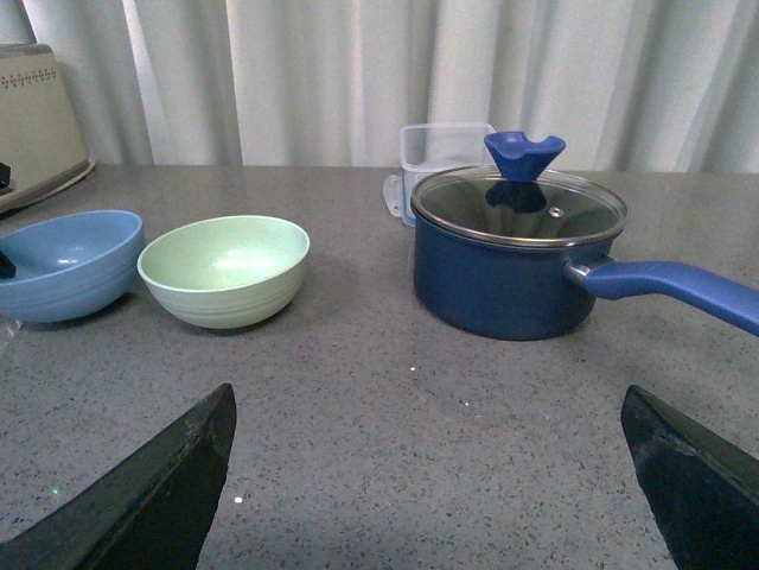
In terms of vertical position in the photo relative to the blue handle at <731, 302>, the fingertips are further down.
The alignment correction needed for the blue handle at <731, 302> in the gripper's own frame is 17.0 cm to the right and 5.4 cm down.
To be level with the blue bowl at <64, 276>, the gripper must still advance 21.4 cm.
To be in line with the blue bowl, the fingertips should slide 23.1 cm to the left.
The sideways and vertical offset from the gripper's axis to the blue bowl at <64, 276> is 23.1 cm to the left and 8.6 cm down.
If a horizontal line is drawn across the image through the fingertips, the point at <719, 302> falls above it.
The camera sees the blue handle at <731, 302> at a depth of 23.8 cm.
